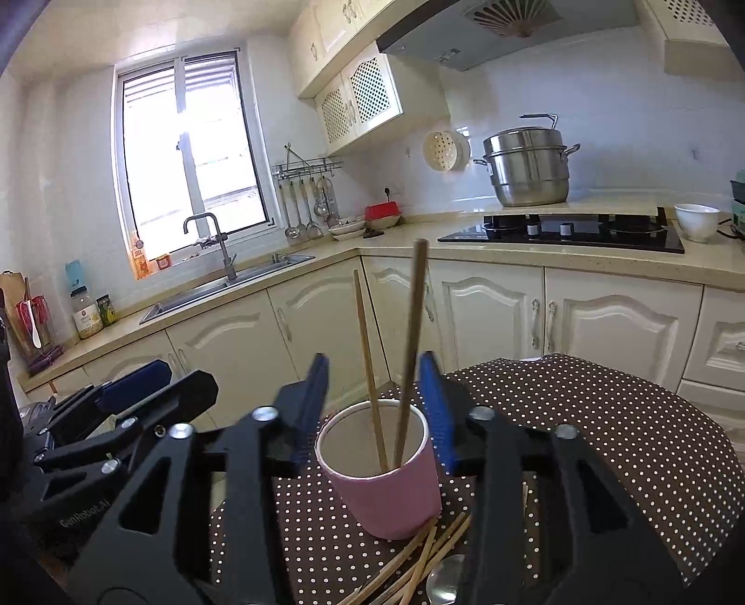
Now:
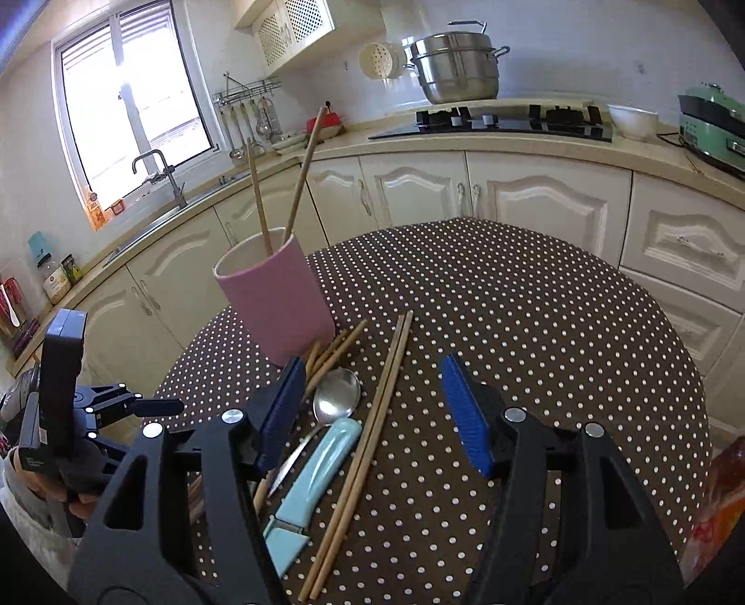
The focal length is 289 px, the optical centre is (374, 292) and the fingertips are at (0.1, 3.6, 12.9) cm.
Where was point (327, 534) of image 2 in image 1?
out of view
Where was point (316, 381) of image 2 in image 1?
[431, 569]
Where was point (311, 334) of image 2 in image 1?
[423, 518]
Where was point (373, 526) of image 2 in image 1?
out of view
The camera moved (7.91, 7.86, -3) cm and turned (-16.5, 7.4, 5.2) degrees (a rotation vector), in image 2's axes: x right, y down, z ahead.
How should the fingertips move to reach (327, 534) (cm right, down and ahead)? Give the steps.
Match in image 1: out of view, so can't triangulate
Estimated depth ≈ 13.3 cm
Right of the camera ≈ -3.0 cm
Down from the camera ≈ 15.4 cm
From the fingertips = (right, down, depth) − fingertips = (-3.0, 15.4, 13.3) − (0.1, 3.6, 12.9) = (-3.1, 11.8, 0.4) cm
Would closing now pinch that exact spot? no
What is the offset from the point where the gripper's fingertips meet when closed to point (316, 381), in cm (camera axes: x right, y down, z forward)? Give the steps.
Match in image 1: (431, 569)
Lens distortion: too large to triangulate
Estimated depth ≈ 22.7 cm
Right of the camera ≈ -4.7 cm
Down from the camera ≈ 7.4 cm
From the fingertips = (right, down, depth) − fingertips = (-4.7, 7.4, 22.7) − (0.1, 3.6, 12.9) = (-4.8, 3.8, 9.8) cm
Would closing now pinch that exact spot? no
